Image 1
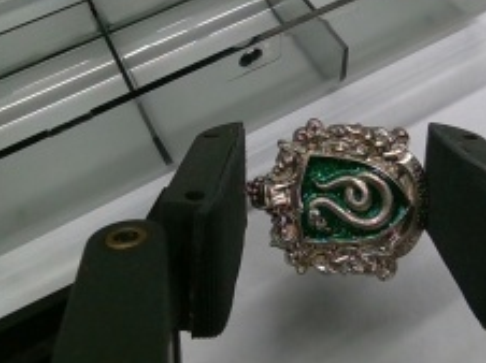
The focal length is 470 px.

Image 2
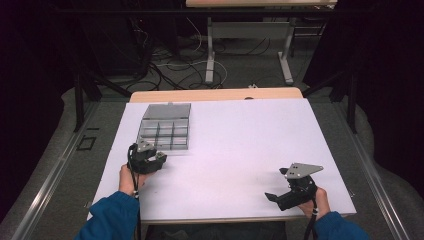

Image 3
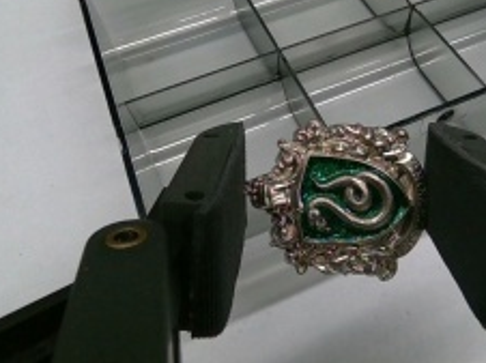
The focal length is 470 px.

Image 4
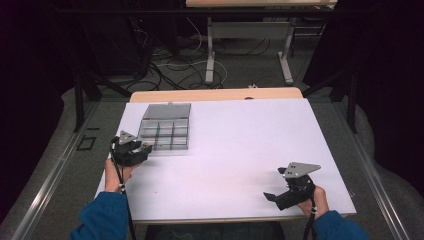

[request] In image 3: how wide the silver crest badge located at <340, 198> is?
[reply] 3.5 centimetres
